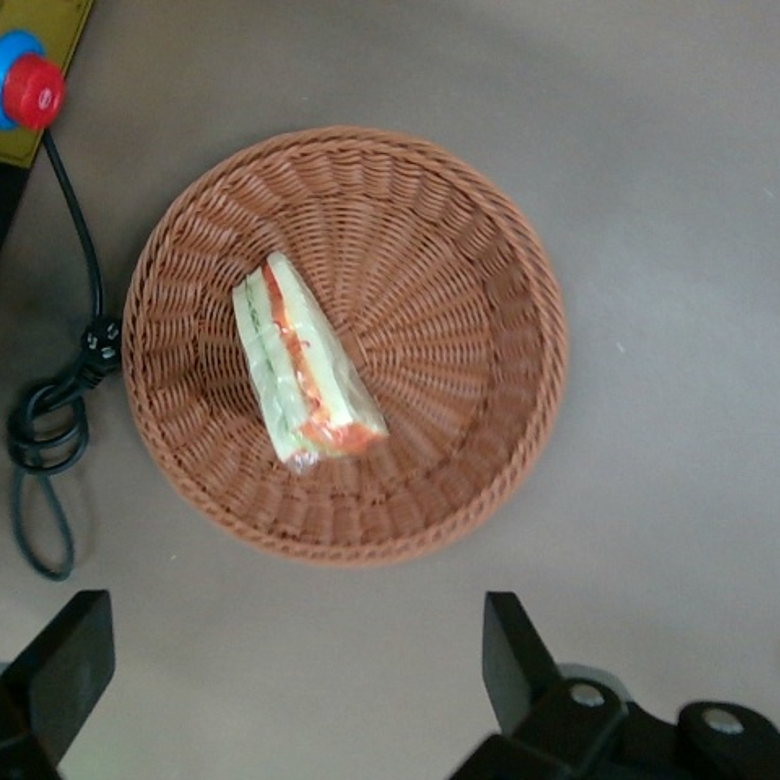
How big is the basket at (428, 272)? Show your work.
True span ≈ 29.0 cm
Edge pixels: (124, 346), (566, 346)
Apparent span = 566 - 124 = 442 px
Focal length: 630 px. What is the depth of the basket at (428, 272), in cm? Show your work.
Distance from the camera = focal length · true span / apparent span = 630 · 29.0 / 442 = 41.3 cm
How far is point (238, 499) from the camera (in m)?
0.456
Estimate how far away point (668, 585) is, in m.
0.498
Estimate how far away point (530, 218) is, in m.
0.442
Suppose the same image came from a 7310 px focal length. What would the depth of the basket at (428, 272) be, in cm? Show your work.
Distance from the camera = focal length · true span / apparent span = 7310 · 29.0 / 442 = 479.6 cm
